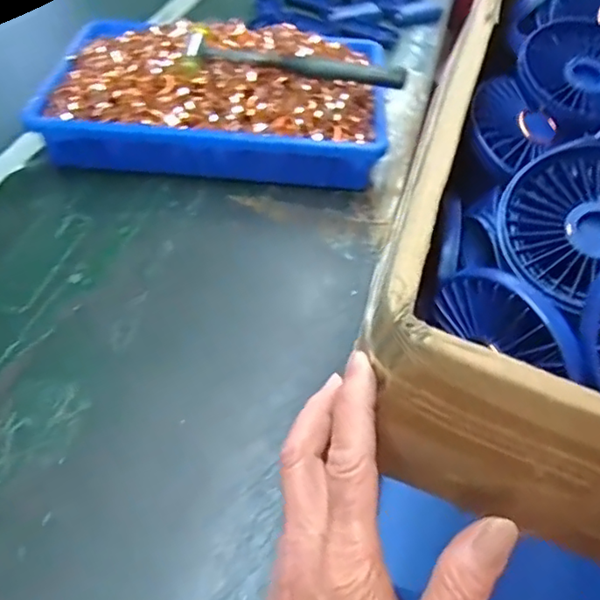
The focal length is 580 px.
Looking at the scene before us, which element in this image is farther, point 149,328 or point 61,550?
point 149,328

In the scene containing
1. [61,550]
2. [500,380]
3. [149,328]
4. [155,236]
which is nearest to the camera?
[500,380]

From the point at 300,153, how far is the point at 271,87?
3.54 inches

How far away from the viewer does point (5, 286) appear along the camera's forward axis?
1.652 feet

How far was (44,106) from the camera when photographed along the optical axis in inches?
23.25

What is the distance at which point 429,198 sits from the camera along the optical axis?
256 millimetres

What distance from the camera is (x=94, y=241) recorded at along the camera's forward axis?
0.546 meters

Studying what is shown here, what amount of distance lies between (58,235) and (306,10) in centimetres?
56.9

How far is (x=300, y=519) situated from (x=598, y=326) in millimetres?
148

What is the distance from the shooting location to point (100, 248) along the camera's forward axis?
54.0 cm

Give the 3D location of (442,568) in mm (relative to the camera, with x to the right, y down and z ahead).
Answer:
(57, 107, 232)

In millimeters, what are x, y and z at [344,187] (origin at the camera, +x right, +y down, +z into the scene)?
(47, -118, 612)

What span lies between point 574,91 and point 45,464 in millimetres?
426

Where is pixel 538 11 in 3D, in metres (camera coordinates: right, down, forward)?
(0.176, -0.212, 0.428)

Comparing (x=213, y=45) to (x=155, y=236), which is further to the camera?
(x=213, y=45)

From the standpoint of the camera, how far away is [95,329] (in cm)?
47.4

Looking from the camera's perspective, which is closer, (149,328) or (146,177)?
(149,328)

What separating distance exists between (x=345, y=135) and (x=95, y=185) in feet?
0.861

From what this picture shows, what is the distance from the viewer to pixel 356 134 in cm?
60.2

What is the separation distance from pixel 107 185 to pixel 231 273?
182 millimetres

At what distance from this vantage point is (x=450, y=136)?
278mm

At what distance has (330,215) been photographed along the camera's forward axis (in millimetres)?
586

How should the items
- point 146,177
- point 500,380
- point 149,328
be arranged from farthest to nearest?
point 146,177 → point 149,328 → point 500,380
